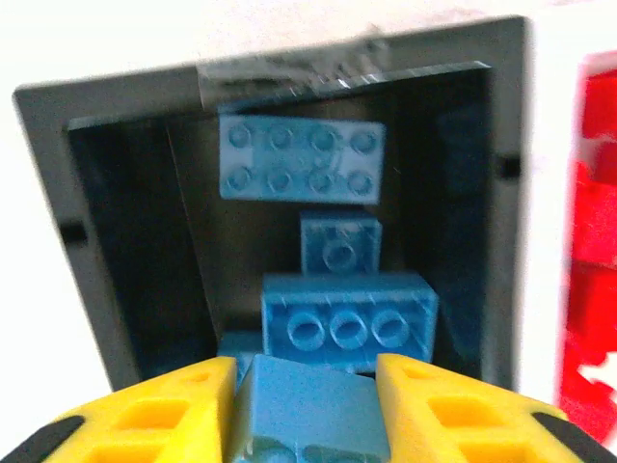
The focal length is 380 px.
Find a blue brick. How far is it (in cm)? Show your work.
Pixel: (307, 419)
Opposite edges: (238, 408), (380, 408)
Size in the image = 380 − 238 = 142 px
True size ≈ 3.0 cm
Distance = focal length × true size / size in the image = 380 × 3.0 / 142 = 8.0 cm
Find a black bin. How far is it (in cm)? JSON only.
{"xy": [89, 256], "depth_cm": 9.6}
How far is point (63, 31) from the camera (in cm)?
15.0
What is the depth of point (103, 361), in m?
0.105
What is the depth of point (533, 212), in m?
0.099
